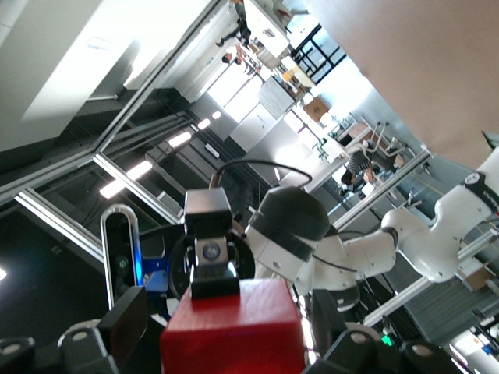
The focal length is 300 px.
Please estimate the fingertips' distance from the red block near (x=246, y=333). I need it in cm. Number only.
4.6

